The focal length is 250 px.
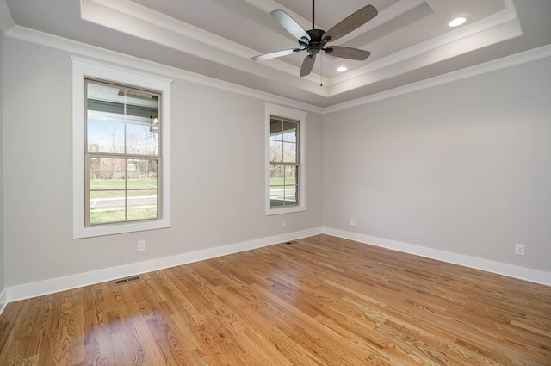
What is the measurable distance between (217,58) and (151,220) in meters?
2.29

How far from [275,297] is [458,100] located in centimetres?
363

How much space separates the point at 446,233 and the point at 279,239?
2.65 m

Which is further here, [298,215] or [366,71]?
[298,215]

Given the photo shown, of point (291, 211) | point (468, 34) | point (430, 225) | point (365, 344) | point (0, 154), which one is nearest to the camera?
point (365, 344)

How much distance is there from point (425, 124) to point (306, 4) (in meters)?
2.57

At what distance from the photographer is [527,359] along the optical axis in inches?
66.7

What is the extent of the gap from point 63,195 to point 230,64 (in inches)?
98.2

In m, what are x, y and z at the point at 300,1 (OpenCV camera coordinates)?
(0.26, -1.86, 2.55)

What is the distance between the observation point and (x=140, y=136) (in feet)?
10.8

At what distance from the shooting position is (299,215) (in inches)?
198

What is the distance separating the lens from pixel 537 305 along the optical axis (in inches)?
94.7

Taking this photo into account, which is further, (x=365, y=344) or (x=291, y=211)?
(x=291, y=211)

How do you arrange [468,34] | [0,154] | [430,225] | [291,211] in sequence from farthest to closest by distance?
[291,211]
[430,225]
[468,34]
[0,154]

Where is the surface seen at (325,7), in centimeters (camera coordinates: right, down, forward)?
(54, -187, 265)

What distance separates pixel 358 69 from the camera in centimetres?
406

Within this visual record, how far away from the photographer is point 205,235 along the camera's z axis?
374cm

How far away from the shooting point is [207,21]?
2.82m

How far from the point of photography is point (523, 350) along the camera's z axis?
5.86 ft

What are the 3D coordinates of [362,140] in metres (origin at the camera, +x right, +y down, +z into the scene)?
(1.65, -0.80, 4.74)

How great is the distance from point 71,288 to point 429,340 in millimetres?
3503

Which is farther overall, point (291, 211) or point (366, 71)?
point (291, 211)

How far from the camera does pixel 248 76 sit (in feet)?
11.9
